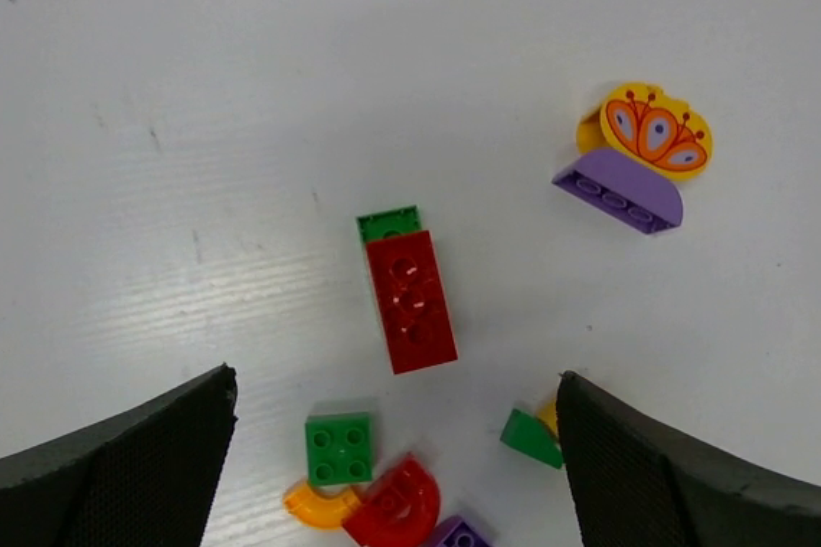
<question>Scanning sideways across the image, starting from which edge, left or right, would the purple brick at (608, 179) turn up later?</question>
<answer>Left</answer>
<question>Which horizontal direction in the camera image points from the green brick at (339, 441) toward the purple brick at (608, 179): left or right?</question>
<answer>Right</answer>
